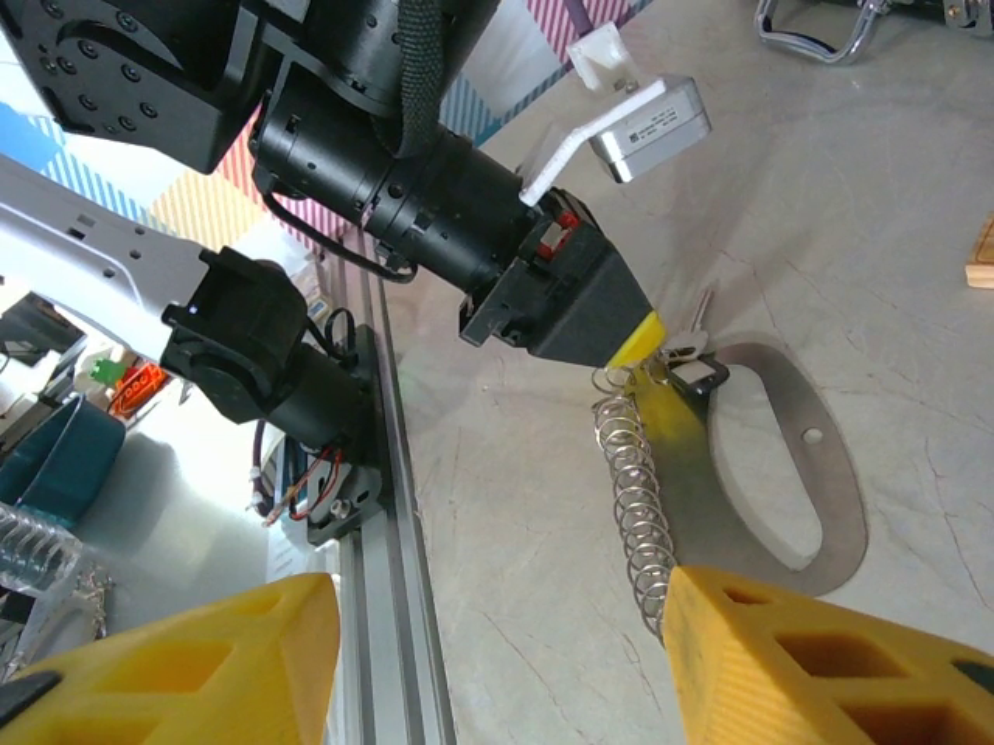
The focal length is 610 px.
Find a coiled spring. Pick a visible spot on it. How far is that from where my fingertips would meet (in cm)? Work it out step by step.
Where the fingertips would meet: pixel (499, 604), depth ≈ 9.3 cm
Coiled spring: pixel (637, 483), depth ≈ 28.8 cm
Ahead = object depth - fingertip depth = 28.8 - 9.3 = 19.5 cm
Right of the fingertips ≈ 6.8 cm
Down from the fingertips ≈ 1.6 cm
Straight-line distance = sqrt(ahead^2 + right^2 + down^2) = sqrt(19.5^2 + 6.8^2 + 1.6^2) = 20.7 cm
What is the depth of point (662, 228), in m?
0.378
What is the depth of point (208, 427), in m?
0.630
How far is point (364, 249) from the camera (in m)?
0.658
